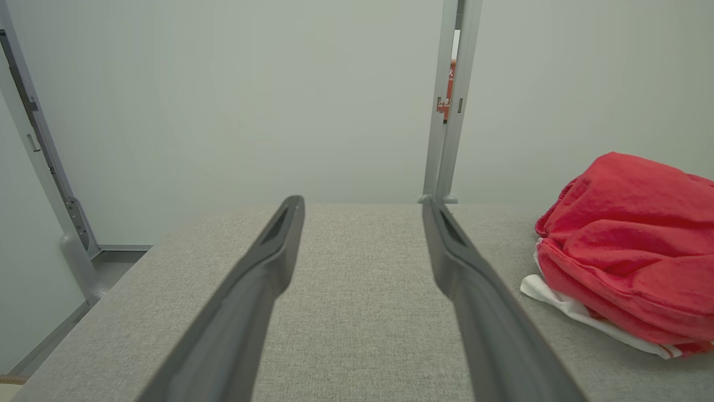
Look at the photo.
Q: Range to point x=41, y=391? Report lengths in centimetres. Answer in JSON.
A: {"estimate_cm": 22.6}
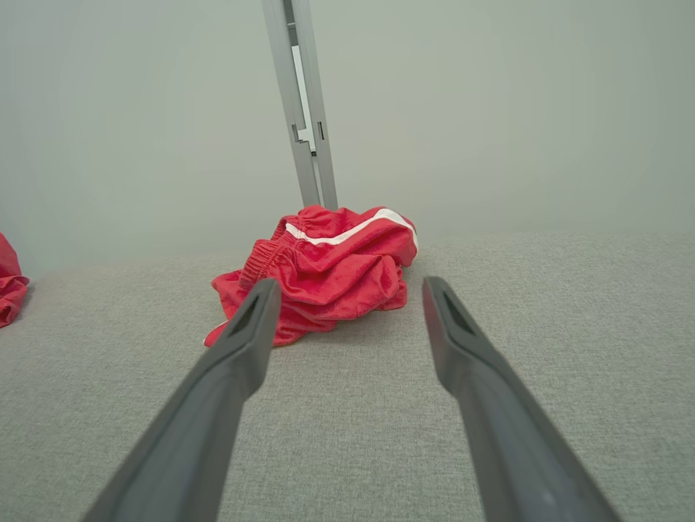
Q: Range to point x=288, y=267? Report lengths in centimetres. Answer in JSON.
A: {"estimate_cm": 29.2}
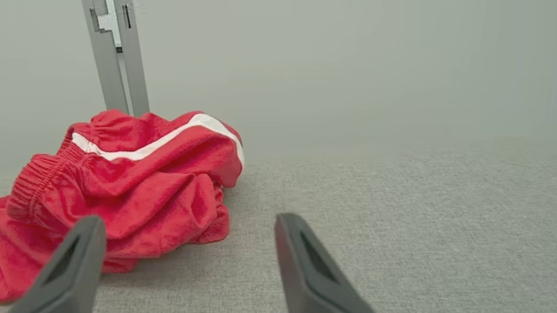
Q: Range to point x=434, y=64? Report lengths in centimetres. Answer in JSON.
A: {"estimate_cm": 75.8}
